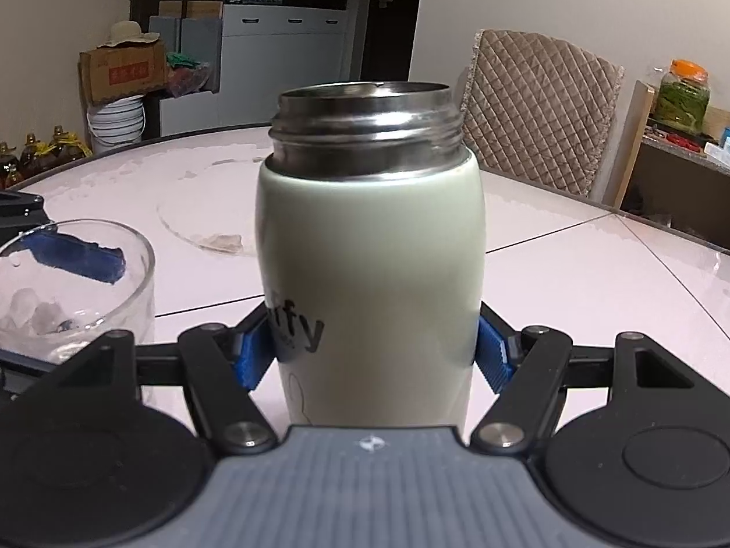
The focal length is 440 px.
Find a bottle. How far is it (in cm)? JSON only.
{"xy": [370, 205], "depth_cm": 8.7}
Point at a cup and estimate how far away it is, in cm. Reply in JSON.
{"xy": [63, 285], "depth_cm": 17.8}
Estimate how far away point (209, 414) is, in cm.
6.2
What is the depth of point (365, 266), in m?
0.091
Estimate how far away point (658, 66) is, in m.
1.000
